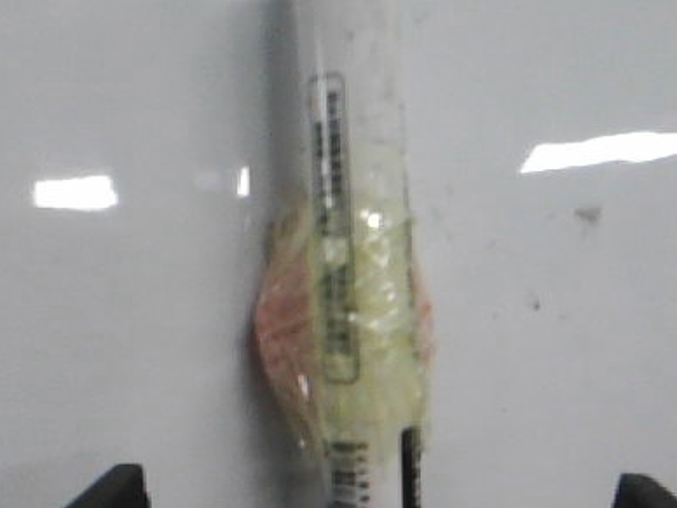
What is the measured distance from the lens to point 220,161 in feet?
0.492

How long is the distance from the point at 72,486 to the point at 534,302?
9.2 cm

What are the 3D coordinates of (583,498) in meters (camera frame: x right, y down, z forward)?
(0.051, 0.050, 0.174)

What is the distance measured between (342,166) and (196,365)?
4.5 centimetres

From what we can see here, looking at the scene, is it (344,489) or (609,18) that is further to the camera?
(609,18)

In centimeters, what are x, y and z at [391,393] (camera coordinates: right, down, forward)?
(0.8, 2.2, 13.2)

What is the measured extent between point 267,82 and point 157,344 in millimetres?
49

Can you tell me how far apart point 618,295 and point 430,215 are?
4.6 centimetres

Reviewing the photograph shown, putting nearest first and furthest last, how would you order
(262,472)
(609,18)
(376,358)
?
1. (376,358)
2. (262,472)
3. (609,18)

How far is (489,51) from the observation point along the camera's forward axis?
0.167m

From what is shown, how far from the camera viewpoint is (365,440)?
0.131 metres

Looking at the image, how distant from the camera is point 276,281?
0.485 ft

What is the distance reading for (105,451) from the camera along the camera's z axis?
5.69 inches

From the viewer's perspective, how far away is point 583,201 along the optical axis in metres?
0.173

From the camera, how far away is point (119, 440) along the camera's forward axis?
0.476 feet

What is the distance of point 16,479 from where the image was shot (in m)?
0.140

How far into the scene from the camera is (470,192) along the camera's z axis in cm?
16.5

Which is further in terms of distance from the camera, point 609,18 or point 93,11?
point 609,18

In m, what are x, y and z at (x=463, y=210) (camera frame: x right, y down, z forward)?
(0.024, -0.008, 0.165)

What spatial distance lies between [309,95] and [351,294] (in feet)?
0.101

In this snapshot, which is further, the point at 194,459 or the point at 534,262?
the point at 534,262

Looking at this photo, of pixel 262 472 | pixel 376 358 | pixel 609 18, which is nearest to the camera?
pixel 376 358
